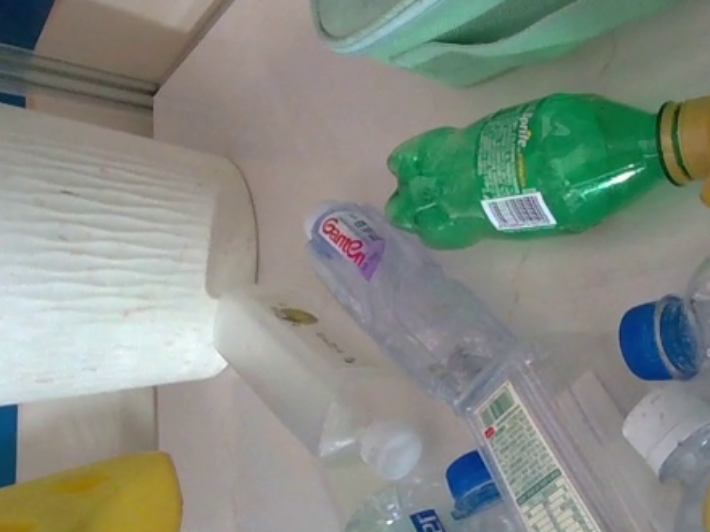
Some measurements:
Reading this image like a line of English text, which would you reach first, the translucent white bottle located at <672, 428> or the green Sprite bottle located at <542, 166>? the green Sprite bottle
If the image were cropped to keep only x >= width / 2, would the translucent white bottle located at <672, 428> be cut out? no
